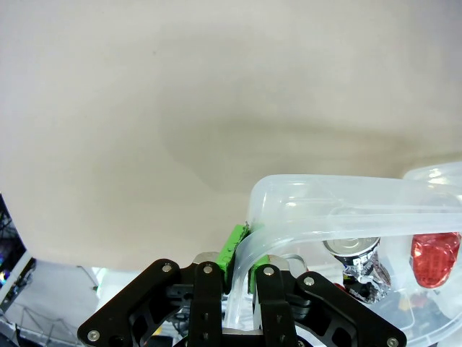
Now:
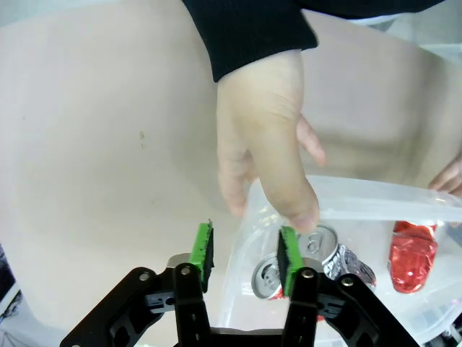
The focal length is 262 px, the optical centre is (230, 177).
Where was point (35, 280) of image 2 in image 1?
[23, 197]
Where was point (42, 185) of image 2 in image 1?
[32, 65]
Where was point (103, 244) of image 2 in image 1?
[95, 122]
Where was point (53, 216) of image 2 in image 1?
[41, 100]
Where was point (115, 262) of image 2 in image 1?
[108, 144]
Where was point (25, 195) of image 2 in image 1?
[14, 85]
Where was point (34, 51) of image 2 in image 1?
out of view
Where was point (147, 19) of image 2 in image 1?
out of view
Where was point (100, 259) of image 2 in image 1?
[92, 144]
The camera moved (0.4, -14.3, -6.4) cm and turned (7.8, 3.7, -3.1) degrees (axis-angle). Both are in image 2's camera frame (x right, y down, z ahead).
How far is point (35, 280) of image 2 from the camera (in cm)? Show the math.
In image 1: (23, 197)
Lens distortion: too large to triangulate
Depth by eye ≈ 38.2 cm
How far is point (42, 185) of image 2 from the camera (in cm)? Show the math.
In image 1: (32, 65)
Lens distortion: too large to triangulate
Depth by eye ≈ 32.4 cm
